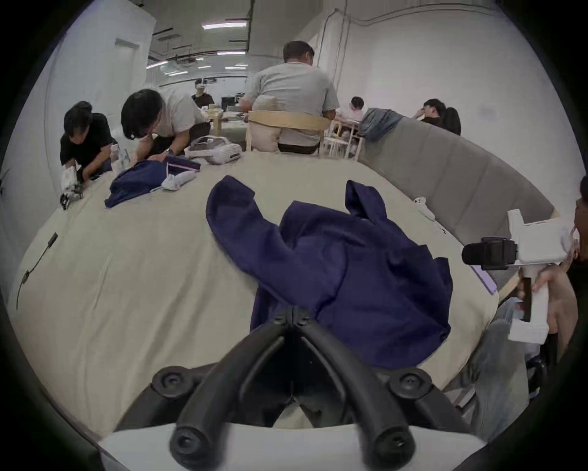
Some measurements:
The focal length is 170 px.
Tell me which of point (423, 159) and point (301, 101) sits nearer to the lens.
Answer:
Point (423, 159), by the look of it.
Camera distance of point (299, 247)?
Answer:
Around 0.304m.
camera to point (189, 118) distance pls
Answer:
Approximately 0.703m.
Give the depth of point (264, 162) relative to the camera.
Answer:
Depth: 0.743m.
Depth reading at point (361, 102)?
Answer:
Looks like 2.249m.
Distance of point (423, 159) relative to point (361, 102)?
Answer:
approx 2.586m
